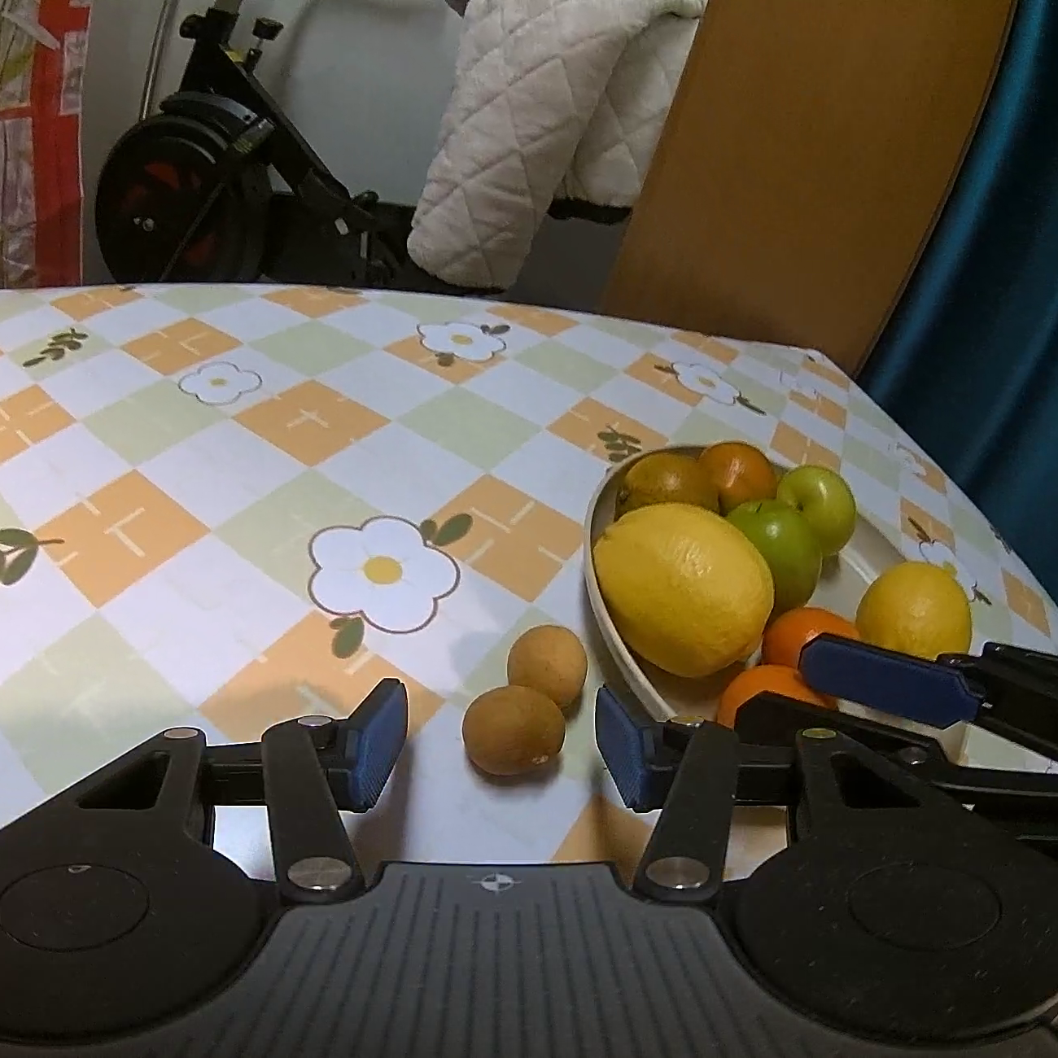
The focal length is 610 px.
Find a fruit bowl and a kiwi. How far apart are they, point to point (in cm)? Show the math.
Fruit bowl: at (845, 574), depth ≈ 27.3 cm
Kiwi: at (514, 729), depth ≈ 15.9 cm
Gap across the image ≈ 17.4 cm
Depth gap = 27.3 − 15.9 = 11.4 cm
Distance = √(gap across the image² + depth gap²) = √(17.4² + 11.4²) = 20.8 cm
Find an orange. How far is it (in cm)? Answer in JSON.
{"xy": [741, 472], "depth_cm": 25.1}
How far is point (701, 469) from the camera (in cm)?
24.4
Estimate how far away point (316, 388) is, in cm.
29.3
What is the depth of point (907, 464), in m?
0.423
